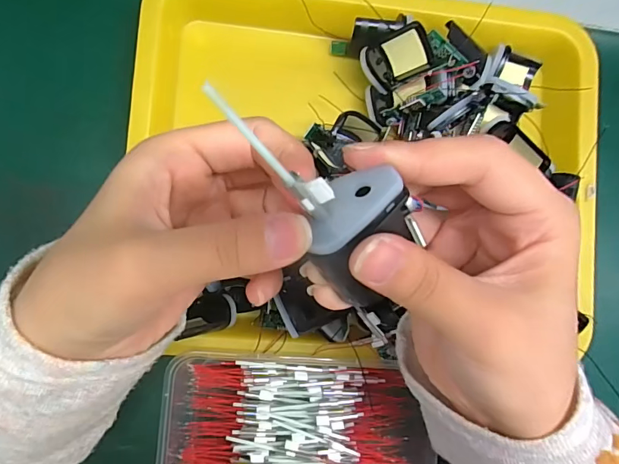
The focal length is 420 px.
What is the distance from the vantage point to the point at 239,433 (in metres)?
0.263

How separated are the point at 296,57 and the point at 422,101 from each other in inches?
4.17

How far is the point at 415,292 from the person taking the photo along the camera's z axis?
128 millimetres

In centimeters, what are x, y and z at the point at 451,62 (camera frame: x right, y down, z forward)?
(9.8, -11.8, 30.5)

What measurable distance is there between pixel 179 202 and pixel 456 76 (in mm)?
241

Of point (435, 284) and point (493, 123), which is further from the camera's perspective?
point (493, 123)

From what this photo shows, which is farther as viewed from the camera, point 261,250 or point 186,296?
point 186,296

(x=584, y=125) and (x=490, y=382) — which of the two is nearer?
(x=490, y=382)

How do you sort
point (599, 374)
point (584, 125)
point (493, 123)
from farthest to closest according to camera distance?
point (599, 374), point (584, 125), point (493, 123)

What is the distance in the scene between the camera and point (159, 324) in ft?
0.534

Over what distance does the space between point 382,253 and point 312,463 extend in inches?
7.69

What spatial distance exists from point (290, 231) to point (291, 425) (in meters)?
0.188

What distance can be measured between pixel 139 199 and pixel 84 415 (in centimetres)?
10.0

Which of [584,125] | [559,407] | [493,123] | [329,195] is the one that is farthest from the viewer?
[584,125]

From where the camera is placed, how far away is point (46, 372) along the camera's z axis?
136mm

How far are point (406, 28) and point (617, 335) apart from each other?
0.335 m

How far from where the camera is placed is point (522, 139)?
279 millimetres

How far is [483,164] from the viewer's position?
0.130 metres

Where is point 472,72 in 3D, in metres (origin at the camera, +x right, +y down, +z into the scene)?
(0.112, -0.110, 0.303)

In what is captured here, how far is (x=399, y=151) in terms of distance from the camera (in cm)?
12.7

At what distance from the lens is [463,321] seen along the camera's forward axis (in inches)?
5.06

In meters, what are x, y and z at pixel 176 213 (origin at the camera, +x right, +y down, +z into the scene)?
(-0.049, -0.007, 0.151)

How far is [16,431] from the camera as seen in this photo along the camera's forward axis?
0.146 meters
